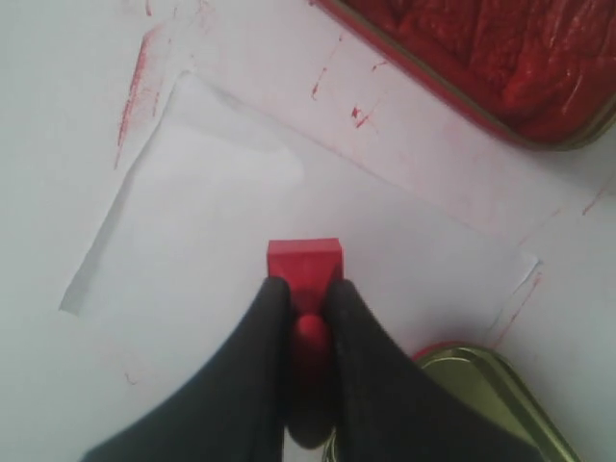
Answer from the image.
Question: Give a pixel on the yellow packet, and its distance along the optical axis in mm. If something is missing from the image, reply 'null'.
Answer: null

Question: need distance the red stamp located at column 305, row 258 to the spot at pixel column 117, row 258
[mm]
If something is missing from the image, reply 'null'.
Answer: ~86 mm

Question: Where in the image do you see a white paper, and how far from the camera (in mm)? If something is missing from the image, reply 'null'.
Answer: column 193, row 213, 169 mm

